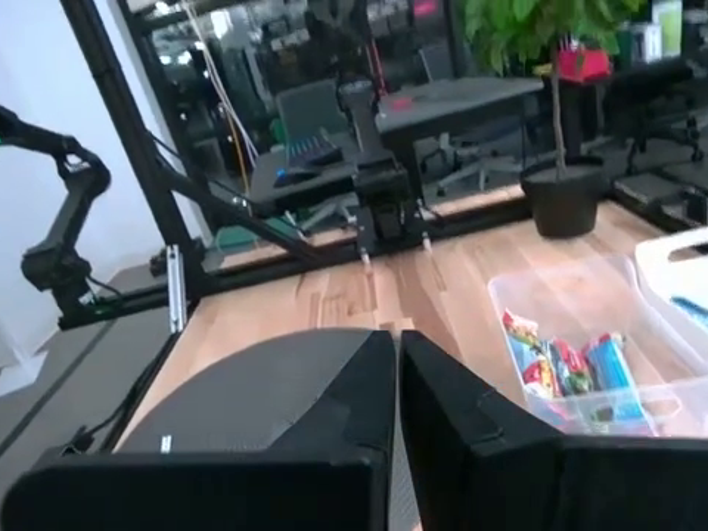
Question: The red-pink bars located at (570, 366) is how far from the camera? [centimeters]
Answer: 44.4

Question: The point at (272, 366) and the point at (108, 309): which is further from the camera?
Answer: point at (108, 309)

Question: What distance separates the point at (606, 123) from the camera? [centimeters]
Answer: 329.3

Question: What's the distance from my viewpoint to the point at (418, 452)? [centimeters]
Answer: 8.2

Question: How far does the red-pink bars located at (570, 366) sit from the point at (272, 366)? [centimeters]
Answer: 34.0

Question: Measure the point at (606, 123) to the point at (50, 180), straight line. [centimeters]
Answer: 374.1

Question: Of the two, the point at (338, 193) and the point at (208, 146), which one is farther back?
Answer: point at (208, 146)

